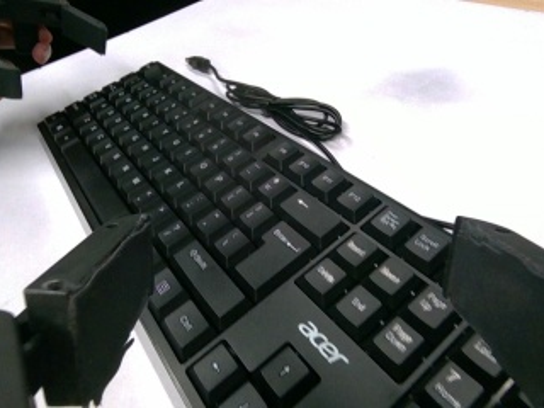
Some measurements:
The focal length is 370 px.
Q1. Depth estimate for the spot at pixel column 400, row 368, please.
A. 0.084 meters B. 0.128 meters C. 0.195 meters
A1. B

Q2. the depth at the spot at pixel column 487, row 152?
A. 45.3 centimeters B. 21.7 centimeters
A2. B

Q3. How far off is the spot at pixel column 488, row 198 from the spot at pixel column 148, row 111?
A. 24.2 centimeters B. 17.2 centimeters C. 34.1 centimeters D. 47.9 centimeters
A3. A

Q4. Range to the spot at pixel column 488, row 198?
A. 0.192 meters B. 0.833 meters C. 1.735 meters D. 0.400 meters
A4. A

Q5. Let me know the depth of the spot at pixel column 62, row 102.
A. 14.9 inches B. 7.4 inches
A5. A

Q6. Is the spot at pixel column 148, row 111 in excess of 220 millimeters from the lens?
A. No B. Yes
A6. B

